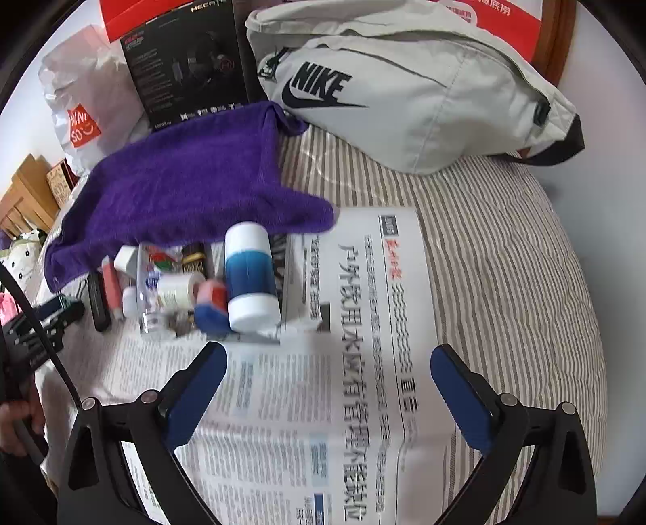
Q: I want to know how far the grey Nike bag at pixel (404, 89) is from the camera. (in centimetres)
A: about 17 cm
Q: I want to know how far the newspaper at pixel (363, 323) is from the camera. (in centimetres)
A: about 17 cm
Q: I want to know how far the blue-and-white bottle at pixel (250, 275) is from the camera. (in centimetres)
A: about 16 cm
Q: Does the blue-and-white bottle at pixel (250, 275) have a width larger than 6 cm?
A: no
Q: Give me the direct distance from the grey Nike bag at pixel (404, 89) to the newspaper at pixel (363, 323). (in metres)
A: about 0.21 m
